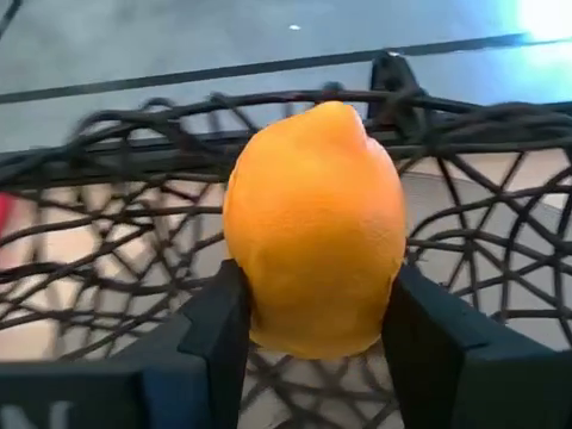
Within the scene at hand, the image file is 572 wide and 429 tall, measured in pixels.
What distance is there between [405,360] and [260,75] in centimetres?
158.5

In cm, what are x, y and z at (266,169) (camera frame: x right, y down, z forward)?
(-0.5, -1.0, 8.9)

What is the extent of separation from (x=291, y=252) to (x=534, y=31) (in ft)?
6.124

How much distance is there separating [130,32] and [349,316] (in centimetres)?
213.4

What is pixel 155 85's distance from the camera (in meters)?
1.605

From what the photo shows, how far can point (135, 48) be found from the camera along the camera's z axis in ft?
5.836

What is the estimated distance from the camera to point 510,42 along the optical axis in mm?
1456

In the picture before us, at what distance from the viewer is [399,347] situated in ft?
0.279

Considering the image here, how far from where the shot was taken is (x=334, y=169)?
0.279ft

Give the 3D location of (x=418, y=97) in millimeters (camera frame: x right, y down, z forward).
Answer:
(70, -62, 206)

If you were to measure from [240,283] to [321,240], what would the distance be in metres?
0.021

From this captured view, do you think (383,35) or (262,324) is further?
(383,35)

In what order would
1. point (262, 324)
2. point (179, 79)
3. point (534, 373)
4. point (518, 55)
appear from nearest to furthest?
point (534, 373) < point (262, 324) < point (518, 55) < point (179, 79)

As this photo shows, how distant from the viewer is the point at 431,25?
5.300ft

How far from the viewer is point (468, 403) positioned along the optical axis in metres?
0.061

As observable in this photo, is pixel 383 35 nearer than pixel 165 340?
No

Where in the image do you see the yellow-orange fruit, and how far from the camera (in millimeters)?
(314,227), 83 millimeters

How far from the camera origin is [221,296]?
3.09 inches
